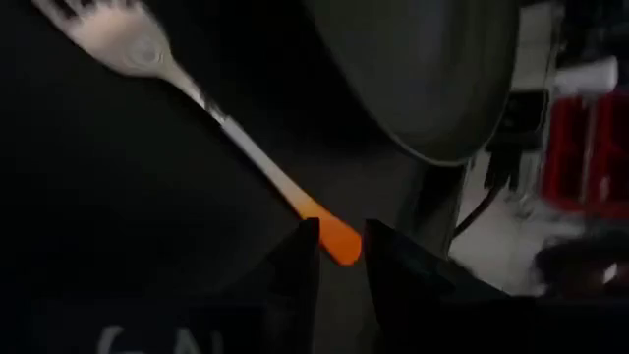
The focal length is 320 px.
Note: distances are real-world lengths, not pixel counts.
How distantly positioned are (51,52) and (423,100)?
17.9 cm

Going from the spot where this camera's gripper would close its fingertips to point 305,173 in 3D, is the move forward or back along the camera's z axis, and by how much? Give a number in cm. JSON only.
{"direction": "forward", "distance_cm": 3.8}

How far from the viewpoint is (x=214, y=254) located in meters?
0.119

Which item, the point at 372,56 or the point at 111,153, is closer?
the point at 111,153

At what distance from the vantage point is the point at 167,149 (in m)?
0.105

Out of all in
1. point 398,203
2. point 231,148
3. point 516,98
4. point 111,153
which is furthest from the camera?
point 516,98

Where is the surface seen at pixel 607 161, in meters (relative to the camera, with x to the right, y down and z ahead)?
(2.503, -0.160, 2.708)

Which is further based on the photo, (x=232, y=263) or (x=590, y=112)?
(x=590, y=112)

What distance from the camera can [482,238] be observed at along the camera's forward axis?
2.484 metres

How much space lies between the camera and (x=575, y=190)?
2770mm

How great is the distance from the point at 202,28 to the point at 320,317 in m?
0.142

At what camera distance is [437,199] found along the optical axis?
0.242 metres

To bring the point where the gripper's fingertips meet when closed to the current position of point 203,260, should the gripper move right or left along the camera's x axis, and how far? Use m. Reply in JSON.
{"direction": "left", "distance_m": 0.051}

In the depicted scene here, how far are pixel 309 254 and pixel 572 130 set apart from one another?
12.526ft

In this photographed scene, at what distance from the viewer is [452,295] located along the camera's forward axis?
0.059 m

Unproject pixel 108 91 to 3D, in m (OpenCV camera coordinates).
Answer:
(-0.061, -0.026, 0.092)

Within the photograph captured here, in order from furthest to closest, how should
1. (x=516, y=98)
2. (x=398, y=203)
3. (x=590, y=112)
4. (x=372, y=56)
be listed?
(x=590, y=112), (x=516, y=98), (x=398, y=203), (x=372, y=56)

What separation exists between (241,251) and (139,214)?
4.2 centimetres

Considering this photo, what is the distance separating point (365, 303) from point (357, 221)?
0.055 m

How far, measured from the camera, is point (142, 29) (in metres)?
0.094

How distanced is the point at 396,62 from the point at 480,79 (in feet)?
0.262

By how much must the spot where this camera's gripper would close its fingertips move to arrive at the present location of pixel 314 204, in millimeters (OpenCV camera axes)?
(-11, -8, 40)

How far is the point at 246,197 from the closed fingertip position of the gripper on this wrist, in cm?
4.4

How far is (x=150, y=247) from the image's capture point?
103 mm

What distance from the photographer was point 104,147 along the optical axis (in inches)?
3.62

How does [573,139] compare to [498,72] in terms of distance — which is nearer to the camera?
[498,72]

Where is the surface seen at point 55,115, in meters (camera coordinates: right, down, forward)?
(-0.070, -0.017, 0.084)
